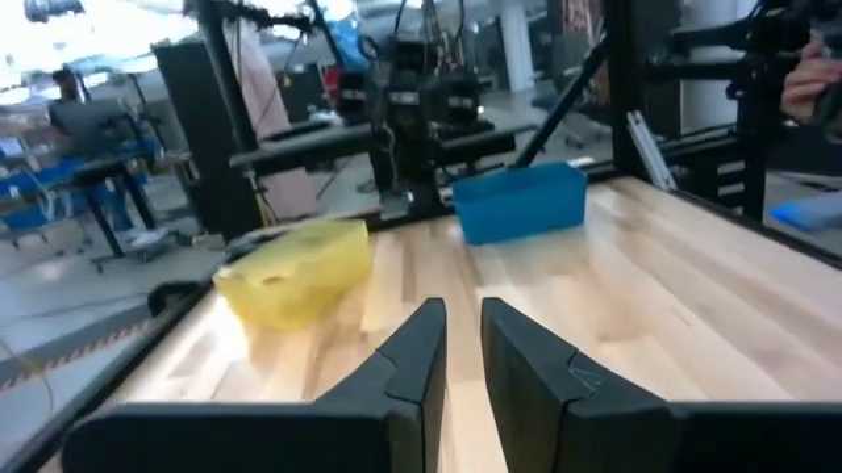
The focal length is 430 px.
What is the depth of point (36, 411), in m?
2.06
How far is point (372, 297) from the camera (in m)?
0.53
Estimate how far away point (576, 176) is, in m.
0.61
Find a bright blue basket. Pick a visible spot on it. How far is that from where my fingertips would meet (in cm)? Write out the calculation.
Where the fingertips would meet: at (464, 314), depth ≈ 11.0 cm
Bright blue basket: at (521, 202), depth ≈ 58.5 cm
Forward = object depth - fingertip depth = 58.5 - 11.0 = 47.5 cm
Right of the fingertips ≈ 12.3 cm
Down from the fingertips ≈ -7.0 cm
Total distance = √(forward² + right² + down²) = √(47.5² + 12.3² + (-7.0)²) = 49.6 cm
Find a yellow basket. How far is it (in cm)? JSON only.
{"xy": [291, 280], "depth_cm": 49.7}
